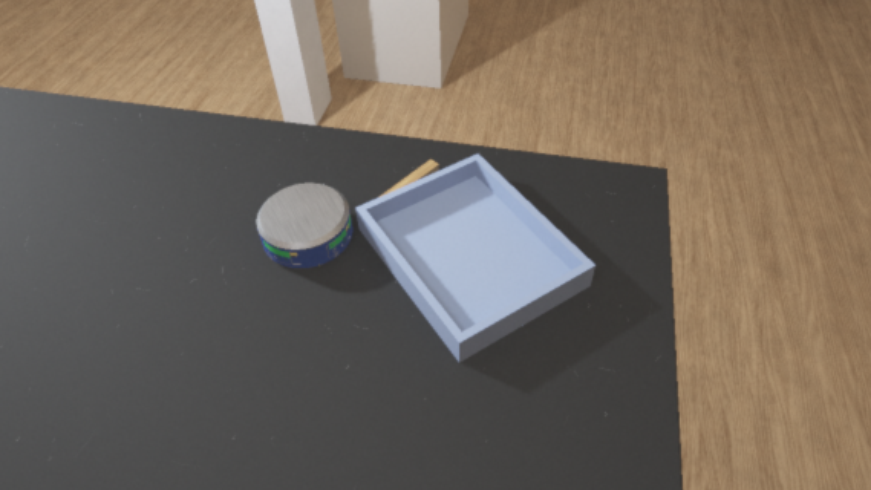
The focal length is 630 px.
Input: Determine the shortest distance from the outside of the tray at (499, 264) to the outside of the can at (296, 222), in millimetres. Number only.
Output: 6
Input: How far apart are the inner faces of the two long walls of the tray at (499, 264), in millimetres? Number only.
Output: 126
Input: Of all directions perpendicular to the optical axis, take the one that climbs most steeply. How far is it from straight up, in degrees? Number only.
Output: 49
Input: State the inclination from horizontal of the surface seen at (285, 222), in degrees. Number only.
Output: 0
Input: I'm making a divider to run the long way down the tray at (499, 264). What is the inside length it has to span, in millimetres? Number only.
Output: 162
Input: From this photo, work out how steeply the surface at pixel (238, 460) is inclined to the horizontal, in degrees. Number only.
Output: 0
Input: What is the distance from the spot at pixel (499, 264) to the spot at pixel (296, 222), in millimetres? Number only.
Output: 188
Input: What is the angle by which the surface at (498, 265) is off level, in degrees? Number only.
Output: 0
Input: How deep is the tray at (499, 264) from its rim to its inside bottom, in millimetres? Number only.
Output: 22
